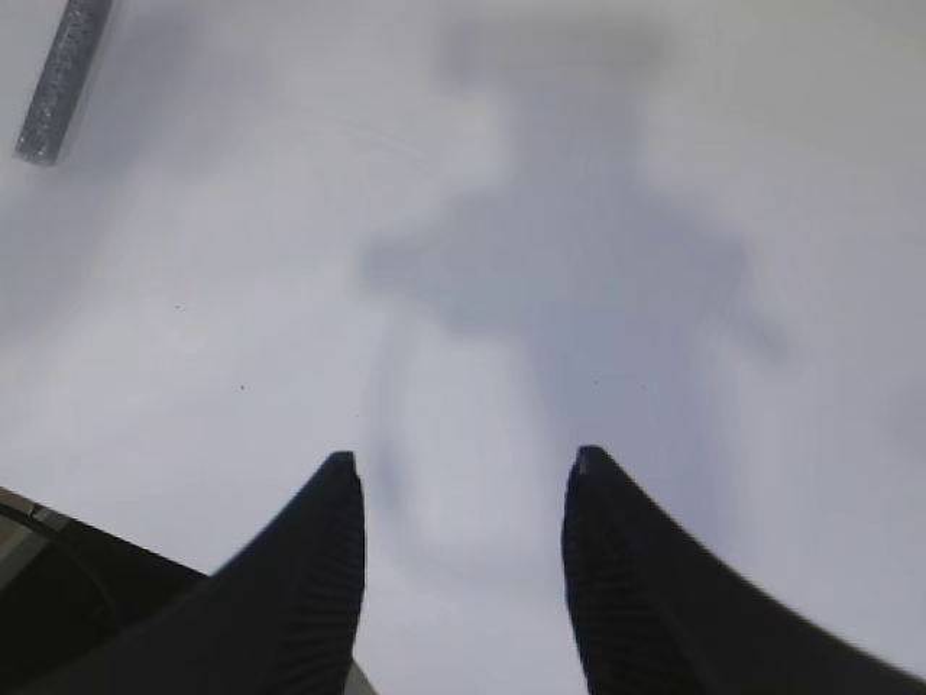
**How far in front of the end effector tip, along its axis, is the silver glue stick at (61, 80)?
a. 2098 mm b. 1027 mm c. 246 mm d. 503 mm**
c.

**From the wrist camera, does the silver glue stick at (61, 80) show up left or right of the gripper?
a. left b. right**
a.

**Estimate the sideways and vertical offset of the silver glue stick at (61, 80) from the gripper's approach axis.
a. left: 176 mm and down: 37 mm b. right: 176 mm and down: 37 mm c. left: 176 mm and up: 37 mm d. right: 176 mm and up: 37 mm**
c.

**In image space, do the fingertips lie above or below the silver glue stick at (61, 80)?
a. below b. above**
a.

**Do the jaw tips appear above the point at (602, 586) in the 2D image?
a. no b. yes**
b.

